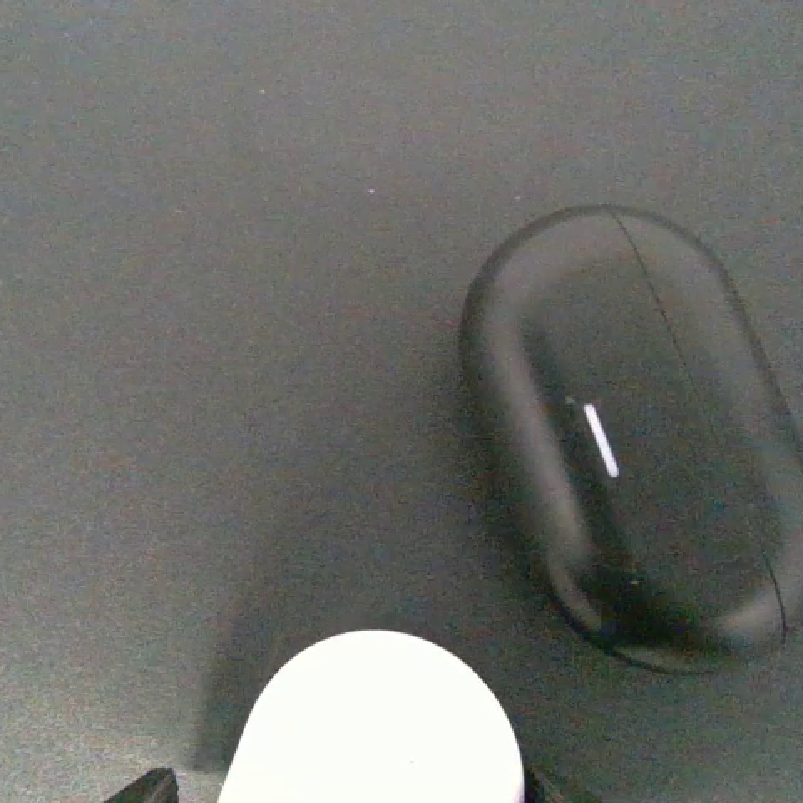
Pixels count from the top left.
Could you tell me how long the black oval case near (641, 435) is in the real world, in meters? 0.063 meters
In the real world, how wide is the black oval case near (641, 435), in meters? 0.038 meters
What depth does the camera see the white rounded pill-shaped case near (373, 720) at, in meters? 0.095 meters
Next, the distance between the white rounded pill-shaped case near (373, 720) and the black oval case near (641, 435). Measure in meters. 0.050 meters
